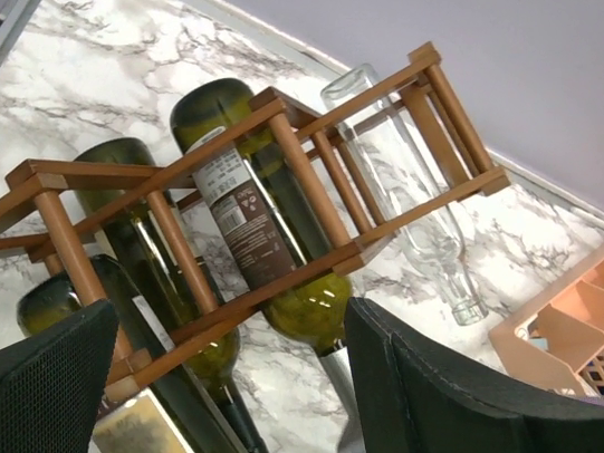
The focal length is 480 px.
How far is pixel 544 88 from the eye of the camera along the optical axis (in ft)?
2.13

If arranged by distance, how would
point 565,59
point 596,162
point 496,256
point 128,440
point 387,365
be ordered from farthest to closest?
point 596,162
point 496,256
point 565,59
point 128,440
point 387,365

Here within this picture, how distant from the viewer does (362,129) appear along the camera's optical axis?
1.642 feet

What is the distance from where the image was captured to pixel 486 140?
75.3 centimetres

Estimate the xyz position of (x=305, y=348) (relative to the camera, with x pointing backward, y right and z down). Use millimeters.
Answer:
(-528, 2, 134)

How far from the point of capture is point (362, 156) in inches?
19.27

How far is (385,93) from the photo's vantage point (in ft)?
1.35

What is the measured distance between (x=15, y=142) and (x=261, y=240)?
0.29 meters

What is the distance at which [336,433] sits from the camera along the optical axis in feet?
1.69

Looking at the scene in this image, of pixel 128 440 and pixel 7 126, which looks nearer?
pixel 128 440

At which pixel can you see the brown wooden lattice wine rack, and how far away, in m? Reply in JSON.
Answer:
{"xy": [77, 174], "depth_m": 0.266}

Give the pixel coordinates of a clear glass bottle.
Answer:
(427,228)

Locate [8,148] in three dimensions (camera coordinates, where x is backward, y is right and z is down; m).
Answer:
(-0.449, -0.288, -0.077)

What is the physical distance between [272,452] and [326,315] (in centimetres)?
20.8

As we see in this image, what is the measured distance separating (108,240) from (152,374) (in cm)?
13.8

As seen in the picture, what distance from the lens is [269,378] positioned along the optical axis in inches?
19.68

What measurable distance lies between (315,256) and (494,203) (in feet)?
1.53

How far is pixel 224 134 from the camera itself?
321 millimetres

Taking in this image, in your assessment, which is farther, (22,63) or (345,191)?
(22,63)
